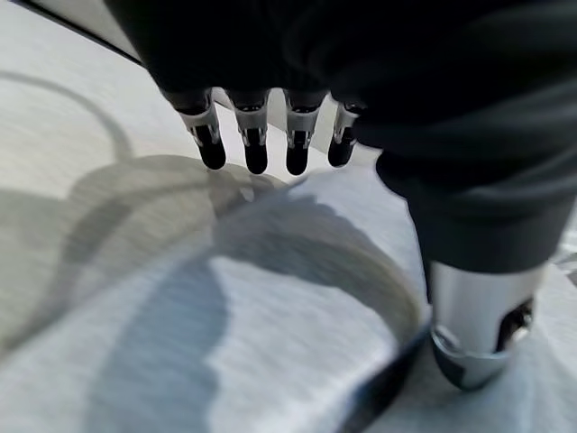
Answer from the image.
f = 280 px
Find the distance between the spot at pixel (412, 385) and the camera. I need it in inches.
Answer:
3.6 in.
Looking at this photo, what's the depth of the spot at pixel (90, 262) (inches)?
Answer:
3.8 in.
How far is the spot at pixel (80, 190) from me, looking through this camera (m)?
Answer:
0.114 m.
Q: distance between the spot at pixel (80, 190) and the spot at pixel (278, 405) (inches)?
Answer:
4.4 in.
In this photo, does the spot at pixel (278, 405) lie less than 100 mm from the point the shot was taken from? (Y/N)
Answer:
Y.
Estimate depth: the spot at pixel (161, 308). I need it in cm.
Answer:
8.7 cm.
